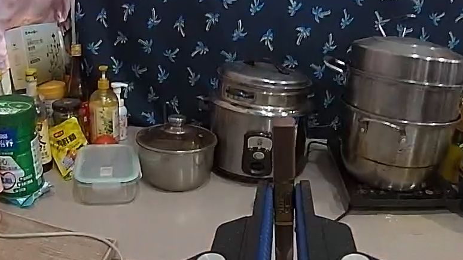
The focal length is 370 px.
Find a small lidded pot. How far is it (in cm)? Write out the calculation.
Location: (175, 150)
Opposite edges: (170, 116), (187, 191)
Apparent size = √((187 - 170)² + (191 - 116)²) = 77 px
Physical size ≈ 17.4 cm
Depth = focal length · physical size / apparent size = 370 · 17.4 / 77 = 83.6 cm
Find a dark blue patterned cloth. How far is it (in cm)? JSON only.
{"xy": [294, 31], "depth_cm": 105.3}
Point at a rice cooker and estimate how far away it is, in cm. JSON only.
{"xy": [261, 119], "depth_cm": 81.8}
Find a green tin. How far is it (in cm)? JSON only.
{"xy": [12, 146], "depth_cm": 56.4}
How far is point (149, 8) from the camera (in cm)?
103.1
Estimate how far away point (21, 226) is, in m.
0.501
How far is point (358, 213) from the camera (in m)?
0.770
